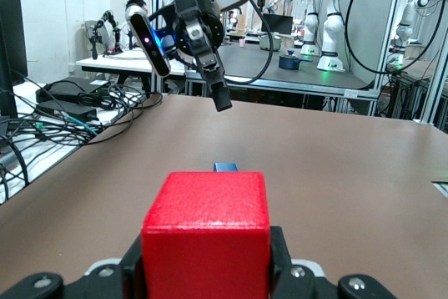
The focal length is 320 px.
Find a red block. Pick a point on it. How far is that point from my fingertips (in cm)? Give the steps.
Where the fingertips would meet: pixel (211, 242), depth: about 16.4 cm
Red block: pixel (206, 229), depth: about 11.8 cm
Ahead = object depth - fingertip depth = 11.8 - 16.4 = -4.6 cm
Right of the fingertips: about 0.1 cm
Down from the fingertips: about -2.2 cm
Total distance = sqrt(ahead^2 + right^2 + down^2) = sqrt((-4.6)^2 + 0.1^2 + (-2.2)^2) = 5.1 cm
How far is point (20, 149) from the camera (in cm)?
82.6
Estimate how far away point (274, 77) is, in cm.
221.0
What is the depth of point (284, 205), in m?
0.671
